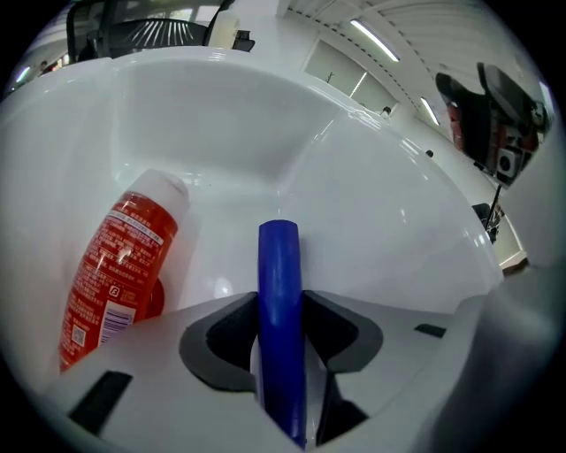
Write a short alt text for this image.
Gripper at a blue cylinder inside a white tub, beside a red bottle-like container.
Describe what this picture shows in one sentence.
A wide-angle view from a gripper shows a blue cylindrical object between its dark fingertips, with a red container with a white cap lying in a glossy white basin or tub.
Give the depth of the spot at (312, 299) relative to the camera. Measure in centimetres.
8.0 centimeters
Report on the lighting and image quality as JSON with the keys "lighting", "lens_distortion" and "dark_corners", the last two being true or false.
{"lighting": "bright indoor ceiling lights", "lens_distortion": true, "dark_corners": true}
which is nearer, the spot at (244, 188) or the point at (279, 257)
the point at (279, 257)
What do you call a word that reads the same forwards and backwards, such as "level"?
A palindrome
